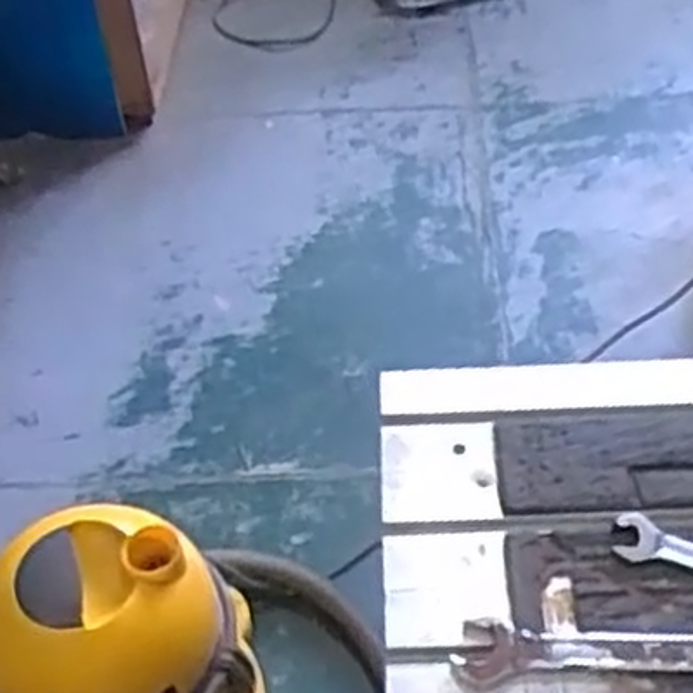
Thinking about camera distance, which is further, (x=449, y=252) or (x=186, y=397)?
(x=449, y=252)

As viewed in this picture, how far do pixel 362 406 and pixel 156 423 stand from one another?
33.9 cm

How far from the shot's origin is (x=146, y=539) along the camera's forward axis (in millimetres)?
1301

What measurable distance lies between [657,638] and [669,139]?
1.697 meters

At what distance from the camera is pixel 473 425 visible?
0.899 m

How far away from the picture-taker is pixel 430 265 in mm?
2137

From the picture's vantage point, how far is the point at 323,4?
279.1 centimetres

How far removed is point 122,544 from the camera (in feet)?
4.224

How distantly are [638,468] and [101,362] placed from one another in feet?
4.306

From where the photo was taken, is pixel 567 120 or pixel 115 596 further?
pixel 567 120

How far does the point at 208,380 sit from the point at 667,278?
2.694 ft

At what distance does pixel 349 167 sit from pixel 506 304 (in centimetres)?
47.1

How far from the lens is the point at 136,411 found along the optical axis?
192.2cm

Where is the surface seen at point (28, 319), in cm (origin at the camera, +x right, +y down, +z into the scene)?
(-56.1, -4.8, 206.2)

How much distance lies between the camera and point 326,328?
80.17 inches

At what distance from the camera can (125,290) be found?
209.4cm

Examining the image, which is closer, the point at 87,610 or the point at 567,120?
the point at 87,610

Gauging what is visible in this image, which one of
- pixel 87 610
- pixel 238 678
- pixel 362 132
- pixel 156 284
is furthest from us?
pixel 362 132

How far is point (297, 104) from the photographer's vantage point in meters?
2.518

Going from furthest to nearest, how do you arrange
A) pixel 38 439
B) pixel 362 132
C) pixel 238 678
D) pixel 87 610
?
1. pixel 362 132
2. pixel 38 439
3. pixel 238 678
4. pixel 87 610

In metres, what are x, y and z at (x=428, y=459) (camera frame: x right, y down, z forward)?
(0.063, 0.087, 0.882)

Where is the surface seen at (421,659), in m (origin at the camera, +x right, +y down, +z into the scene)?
(0.051, 0.210, 0.772)

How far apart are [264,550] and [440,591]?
935 millimetres
